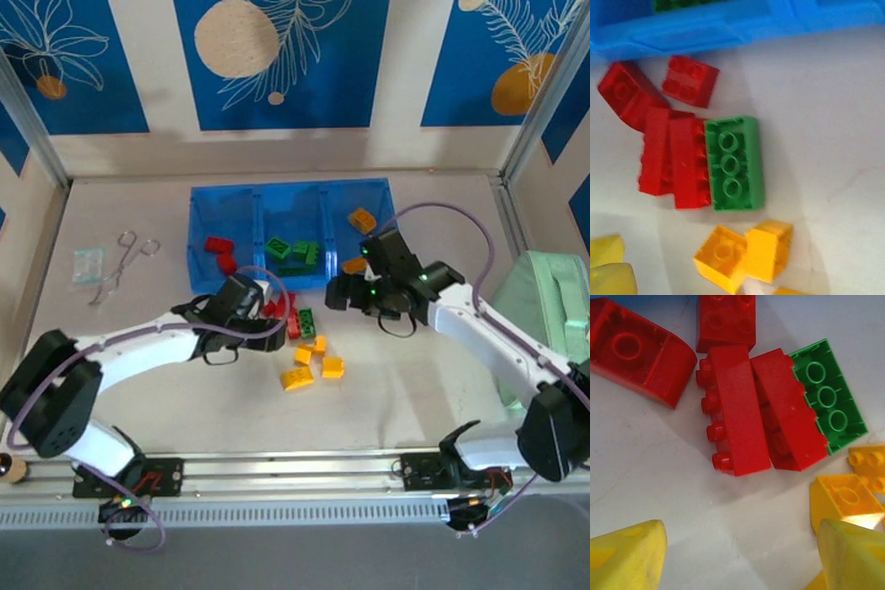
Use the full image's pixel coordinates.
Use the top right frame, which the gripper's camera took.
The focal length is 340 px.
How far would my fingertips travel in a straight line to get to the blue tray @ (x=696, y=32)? around 16.6 centimetres
